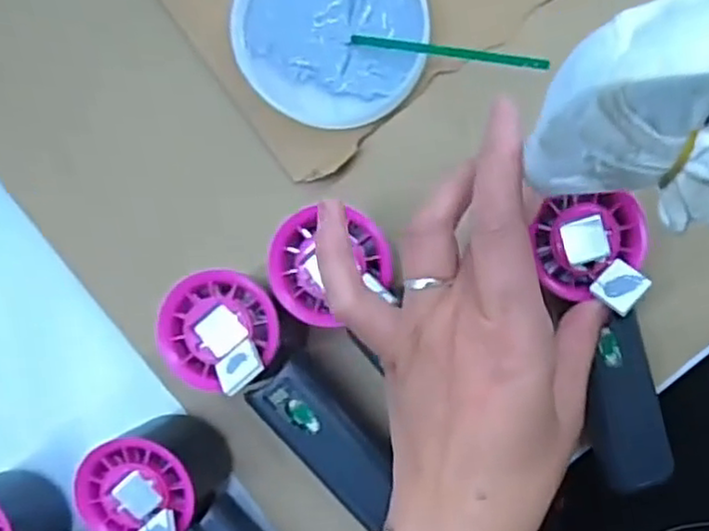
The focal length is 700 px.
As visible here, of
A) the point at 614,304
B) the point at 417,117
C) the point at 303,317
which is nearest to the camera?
the point at 614,304

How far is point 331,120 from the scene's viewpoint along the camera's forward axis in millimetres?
392

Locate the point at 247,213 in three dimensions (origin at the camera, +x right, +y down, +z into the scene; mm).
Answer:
(-69, -34, 515)

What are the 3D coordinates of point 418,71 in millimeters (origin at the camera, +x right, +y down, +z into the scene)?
(36, -101, 376)

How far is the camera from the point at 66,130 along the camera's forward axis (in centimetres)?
46.2

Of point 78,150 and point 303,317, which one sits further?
point 78,150

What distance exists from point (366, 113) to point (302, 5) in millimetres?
66

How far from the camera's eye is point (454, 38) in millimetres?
382

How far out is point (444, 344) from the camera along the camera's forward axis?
259 mm

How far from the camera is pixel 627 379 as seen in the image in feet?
1.047

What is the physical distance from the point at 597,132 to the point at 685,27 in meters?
0.040

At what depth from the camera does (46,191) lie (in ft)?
1.440

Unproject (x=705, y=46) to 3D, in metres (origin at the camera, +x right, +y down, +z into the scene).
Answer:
(0.089, -0.056, 0.169)

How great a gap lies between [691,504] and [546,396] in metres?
0.224

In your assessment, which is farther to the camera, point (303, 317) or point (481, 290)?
point (303, 317)

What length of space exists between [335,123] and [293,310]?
0.112 metres

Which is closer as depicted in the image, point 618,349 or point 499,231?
point 499,231

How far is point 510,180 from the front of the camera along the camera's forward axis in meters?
0.251

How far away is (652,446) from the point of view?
12.43 inches

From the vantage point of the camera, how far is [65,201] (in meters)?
0.443

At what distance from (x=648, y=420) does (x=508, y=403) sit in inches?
4.77

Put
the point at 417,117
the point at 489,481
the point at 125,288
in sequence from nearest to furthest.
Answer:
the point at 489,481 → the point at 417,117 → the point at 125,288

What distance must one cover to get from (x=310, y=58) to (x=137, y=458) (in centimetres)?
22.3
